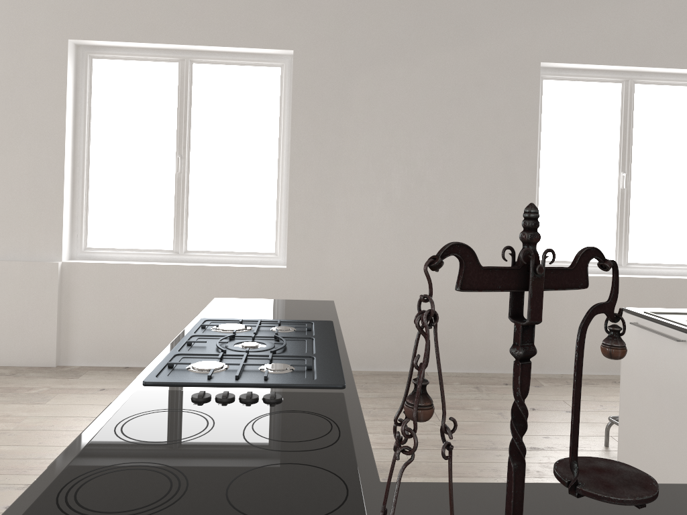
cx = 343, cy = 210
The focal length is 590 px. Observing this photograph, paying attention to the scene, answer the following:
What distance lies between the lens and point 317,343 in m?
1.97

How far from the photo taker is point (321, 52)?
15.8 feet

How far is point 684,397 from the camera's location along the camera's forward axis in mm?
2476

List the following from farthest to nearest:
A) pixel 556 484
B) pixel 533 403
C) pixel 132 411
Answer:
pixel 533 403, pixel 132 411, pixel 556 484

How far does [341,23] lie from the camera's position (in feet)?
15.8

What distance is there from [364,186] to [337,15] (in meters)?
1.41

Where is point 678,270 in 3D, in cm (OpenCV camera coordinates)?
(293, 53, 519)

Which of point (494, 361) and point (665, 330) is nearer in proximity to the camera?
point (665, 330)

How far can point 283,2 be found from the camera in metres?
4.80

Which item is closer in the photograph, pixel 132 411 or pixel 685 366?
pixel 132 411

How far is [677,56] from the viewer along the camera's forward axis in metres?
5.00

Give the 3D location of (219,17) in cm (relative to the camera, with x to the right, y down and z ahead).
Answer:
(-100, -155, 477)

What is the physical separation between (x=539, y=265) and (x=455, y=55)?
4.37m

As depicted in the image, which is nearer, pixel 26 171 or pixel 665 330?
pixel 665 330

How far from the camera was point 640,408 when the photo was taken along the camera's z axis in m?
2.80

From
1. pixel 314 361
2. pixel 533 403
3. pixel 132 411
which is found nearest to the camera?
pixel 132 411

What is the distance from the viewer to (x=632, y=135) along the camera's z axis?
517 cm

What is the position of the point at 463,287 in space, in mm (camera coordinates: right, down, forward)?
(152, 98, 750)

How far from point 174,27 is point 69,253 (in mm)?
2032

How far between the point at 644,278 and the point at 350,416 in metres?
4.46

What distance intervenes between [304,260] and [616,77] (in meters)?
3.11

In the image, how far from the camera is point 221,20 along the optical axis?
4.77 m

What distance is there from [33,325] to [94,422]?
3.94 metres
